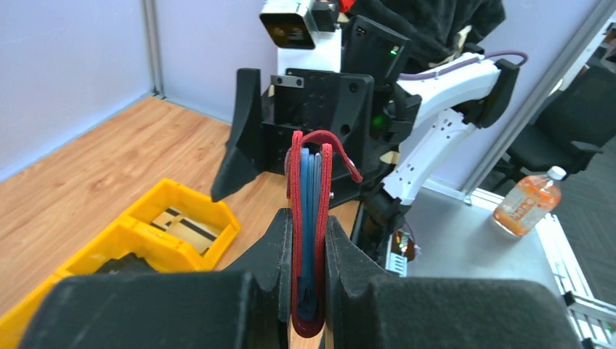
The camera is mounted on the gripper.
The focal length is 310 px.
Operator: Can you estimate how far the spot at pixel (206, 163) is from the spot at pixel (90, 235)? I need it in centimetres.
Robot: I'd say 29.5 centimetres.
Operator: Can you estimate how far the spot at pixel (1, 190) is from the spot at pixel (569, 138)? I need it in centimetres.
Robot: I'd say 281.0 centimetres.
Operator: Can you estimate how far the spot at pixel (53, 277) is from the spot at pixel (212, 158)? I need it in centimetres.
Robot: I'd say 43.0 centimetres.
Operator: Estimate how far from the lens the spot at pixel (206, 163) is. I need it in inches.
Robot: It's 31.2 inches away.
